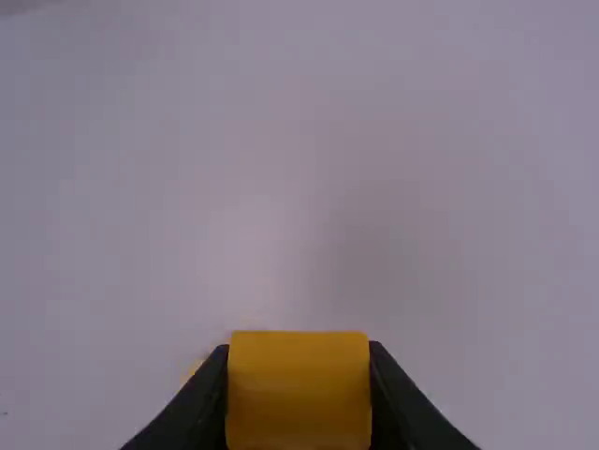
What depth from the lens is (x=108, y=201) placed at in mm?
246

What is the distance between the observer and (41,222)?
25.0 cm

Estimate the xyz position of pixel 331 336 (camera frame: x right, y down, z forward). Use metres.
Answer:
(0.007, 0.025, 0.087)

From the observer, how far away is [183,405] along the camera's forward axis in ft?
0.21

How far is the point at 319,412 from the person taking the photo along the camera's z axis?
3.07 inches

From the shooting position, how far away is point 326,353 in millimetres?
82

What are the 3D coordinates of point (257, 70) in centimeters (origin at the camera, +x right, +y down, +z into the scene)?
(-2.8, -10.3, 23.8)

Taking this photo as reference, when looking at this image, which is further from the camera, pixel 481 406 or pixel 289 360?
pixel 481 406

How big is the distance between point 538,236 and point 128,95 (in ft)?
0.92

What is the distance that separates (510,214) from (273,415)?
210 mm

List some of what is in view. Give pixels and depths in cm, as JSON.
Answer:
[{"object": "yellow block", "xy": [300, 397], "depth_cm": 7.8}]

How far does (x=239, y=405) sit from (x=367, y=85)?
0.687 ft

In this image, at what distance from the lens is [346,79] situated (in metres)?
0.23

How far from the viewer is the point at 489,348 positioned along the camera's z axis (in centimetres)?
23.0

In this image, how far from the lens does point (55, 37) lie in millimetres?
248

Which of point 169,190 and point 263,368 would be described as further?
point 169,190

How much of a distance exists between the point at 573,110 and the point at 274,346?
0.810 ft

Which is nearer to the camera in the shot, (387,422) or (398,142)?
(387,422)
